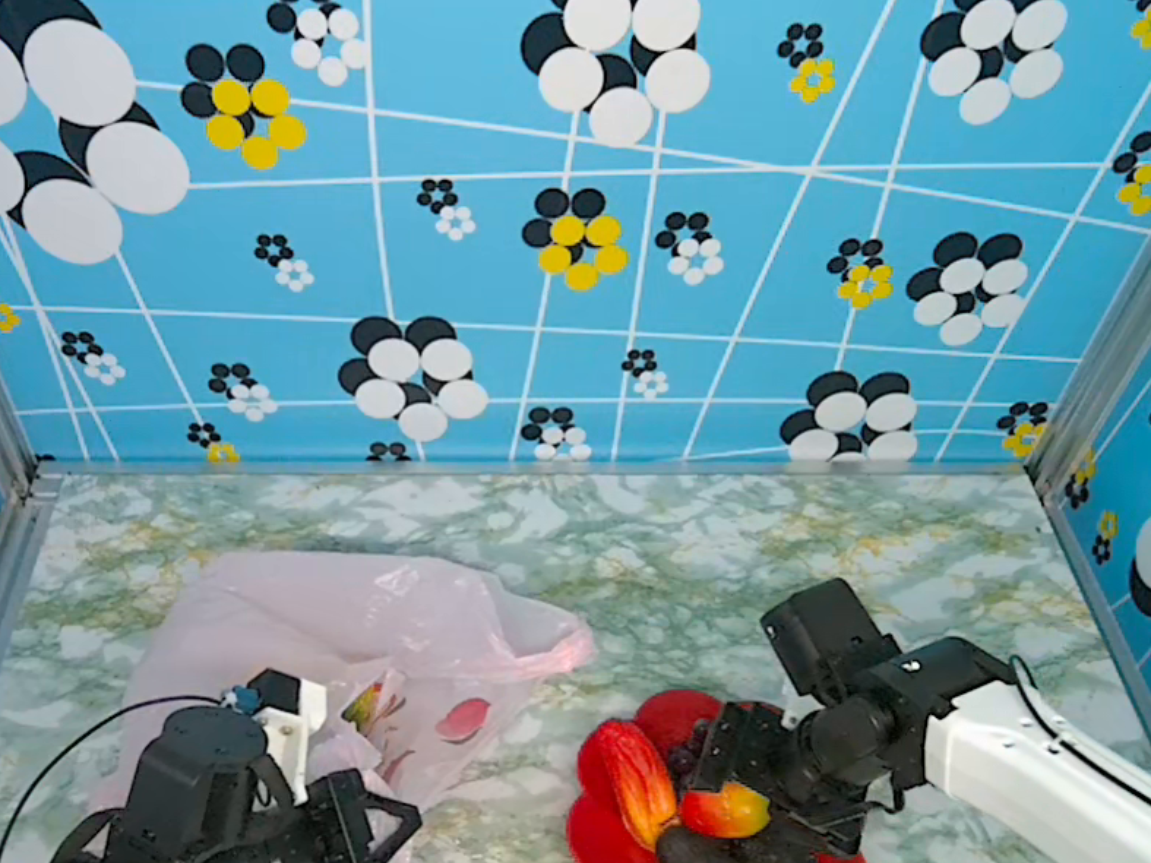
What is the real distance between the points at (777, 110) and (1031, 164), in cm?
24.8
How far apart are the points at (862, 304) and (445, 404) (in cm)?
45.2
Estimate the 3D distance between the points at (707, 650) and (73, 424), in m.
0.747
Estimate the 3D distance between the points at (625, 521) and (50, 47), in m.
0.706
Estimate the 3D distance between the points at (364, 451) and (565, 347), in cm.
26.9
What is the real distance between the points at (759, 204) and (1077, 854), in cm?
69.2
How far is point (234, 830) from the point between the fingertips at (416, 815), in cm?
18.4
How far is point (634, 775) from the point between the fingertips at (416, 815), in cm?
25.4
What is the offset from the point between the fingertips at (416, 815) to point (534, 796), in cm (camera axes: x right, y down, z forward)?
9.6, 3.8, 23.8
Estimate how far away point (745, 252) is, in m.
1.060
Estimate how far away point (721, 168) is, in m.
0.991
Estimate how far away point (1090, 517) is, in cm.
120.5
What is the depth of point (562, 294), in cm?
109.5
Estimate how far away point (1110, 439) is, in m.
1.158
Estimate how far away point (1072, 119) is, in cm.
95.2
